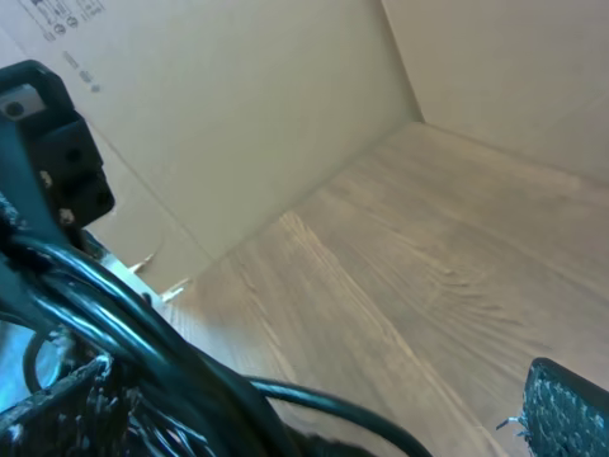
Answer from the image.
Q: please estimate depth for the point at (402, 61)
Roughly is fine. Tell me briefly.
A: Estimated at 90 cm.
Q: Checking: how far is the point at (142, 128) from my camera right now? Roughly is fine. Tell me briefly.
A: About 84 cm from the camera.
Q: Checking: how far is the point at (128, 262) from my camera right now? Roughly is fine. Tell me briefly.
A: Approximately 94 cm.
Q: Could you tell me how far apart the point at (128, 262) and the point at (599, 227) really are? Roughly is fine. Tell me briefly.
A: About 90 cm.
